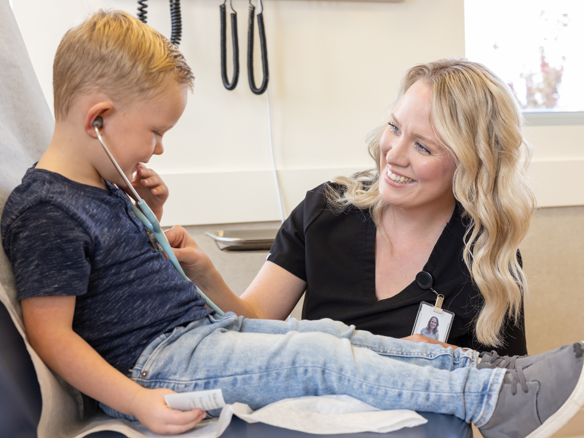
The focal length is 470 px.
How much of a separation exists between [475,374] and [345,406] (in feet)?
0.71

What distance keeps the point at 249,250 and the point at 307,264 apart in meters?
0.32

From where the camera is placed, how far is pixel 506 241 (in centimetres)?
112

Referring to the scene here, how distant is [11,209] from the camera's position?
682 mm

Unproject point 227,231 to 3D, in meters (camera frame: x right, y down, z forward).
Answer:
(-0.21, 0.04, 1.55)

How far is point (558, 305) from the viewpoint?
6.34 feet

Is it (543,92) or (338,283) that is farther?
(543,92)

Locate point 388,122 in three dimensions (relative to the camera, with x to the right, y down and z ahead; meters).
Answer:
(0.26, -0.25, 1.22)

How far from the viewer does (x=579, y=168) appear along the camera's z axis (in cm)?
184

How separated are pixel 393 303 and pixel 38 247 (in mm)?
742

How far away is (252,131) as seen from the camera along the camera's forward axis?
1.61 metres

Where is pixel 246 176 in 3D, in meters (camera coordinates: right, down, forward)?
(-0.16, -0.15, 1.60)

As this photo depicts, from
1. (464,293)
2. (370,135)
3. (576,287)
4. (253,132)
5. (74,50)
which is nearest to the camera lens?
(74,50)

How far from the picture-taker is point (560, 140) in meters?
1.86

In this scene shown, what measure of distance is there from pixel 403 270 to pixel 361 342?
1.11 ft

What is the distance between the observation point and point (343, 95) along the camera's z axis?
1.65 m

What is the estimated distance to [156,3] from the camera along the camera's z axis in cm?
150

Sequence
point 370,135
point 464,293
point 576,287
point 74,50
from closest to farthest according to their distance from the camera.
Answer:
point 74,50 < point 464,293 < point 370,135 < point 576,287

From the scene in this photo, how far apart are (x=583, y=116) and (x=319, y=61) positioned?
1.23 meters

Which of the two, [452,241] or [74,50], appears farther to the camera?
[452,241]

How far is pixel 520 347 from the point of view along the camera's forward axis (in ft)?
3.77

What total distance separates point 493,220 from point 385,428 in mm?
626

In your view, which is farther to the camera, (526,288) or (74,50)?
(526,288)
